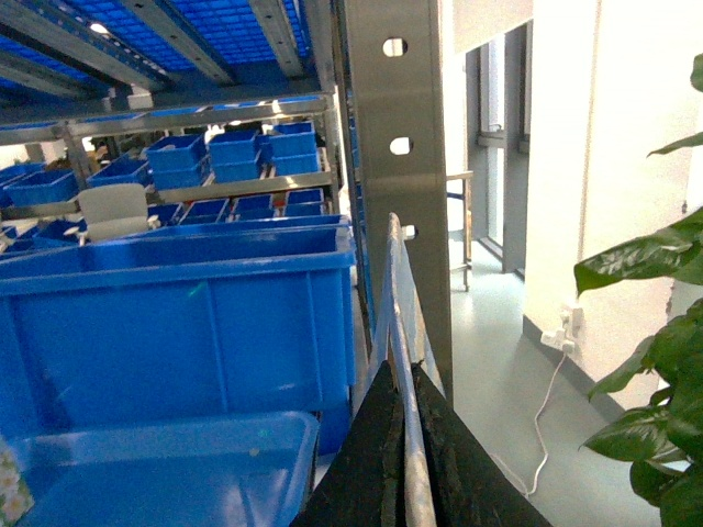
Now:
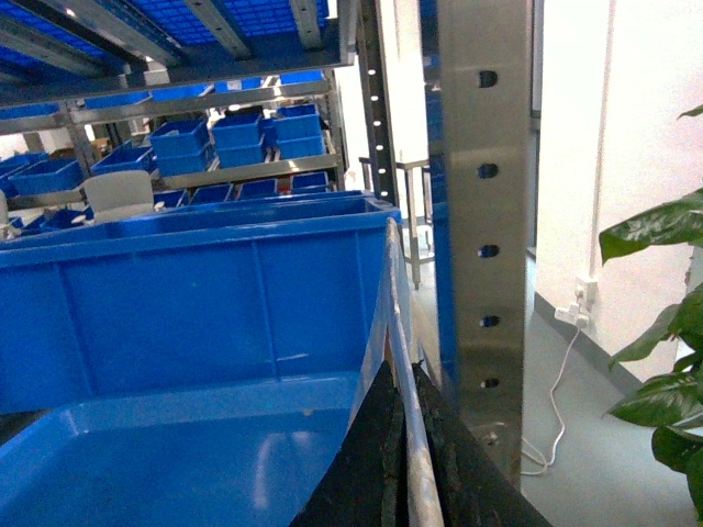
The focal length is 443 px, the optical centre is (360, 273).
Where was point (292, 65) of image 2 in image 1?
[275, 92]
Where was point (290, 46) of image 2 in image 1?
[272, 74]
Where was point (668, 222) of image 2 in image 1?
[640, 256]
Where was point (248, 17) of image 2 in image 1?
[229, 46]
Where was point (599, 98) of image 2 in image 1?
[583, 127]
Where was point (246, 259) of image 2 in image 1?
[197, 297]
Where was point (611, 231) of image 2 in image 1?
[584, 263]
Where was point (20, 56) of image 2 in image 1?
[4, 79]
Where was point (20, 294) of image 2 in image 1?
out of view
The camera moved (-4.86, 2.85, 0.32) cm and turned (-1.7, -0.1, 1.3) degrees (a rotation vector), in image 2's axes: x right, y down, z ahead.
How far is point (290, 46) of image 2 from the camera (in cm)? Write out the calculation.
Match in image 1: (272, 74)
Lens distortion: small
Corrected for the turn = (272, 74) rotated by (1.7, 0.1, -1.3) degrees = (267, 60)
Parallax in x = 267 - 290 = -23 px
Pixels from centre = 267 - 360 = -93 px
Depth = (focal length * move right - pixels from centre * move ahead) / parallax = (443 * (-4.86) - (-93) * 0.32) / (-23) = (-2152.98 - (-29.76)) / (-23) = -2123.22 / (-23) = 92.3 cm
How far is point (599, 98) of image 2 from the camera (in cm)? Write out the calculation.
Match in image 1: (583, 127)
Lens distortion: small
Corrected for the turn = (583, 127) rotated by (1.7, 0.1, -1.3) degrees = (583, 107)
Parallax in x = 583 - 599 = -16 px
Pixels from centre = 583 - 360 = 223 px
Depth = (focal length * move right - pixels from centre * move ahead) / parallax = (443 * (-4.86) - 223 * 0.32) / (-16) = (-2152.98 - 71.36) / (-16) = -2224.34 / (-16) = 139.0 cm
